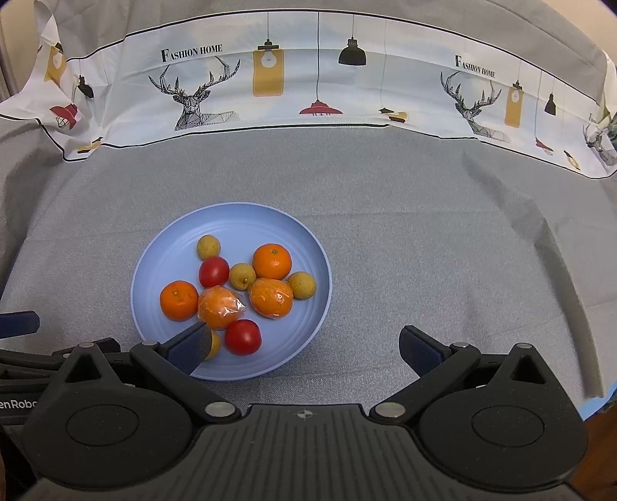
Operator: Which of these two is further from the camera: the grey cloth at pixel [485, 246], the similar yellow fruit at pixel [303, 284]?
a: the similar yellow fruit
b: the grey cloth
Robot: b
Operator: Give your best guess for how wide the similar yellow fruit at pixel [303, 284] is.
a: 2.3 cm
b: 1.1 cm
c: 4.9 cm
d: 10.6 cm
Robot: a
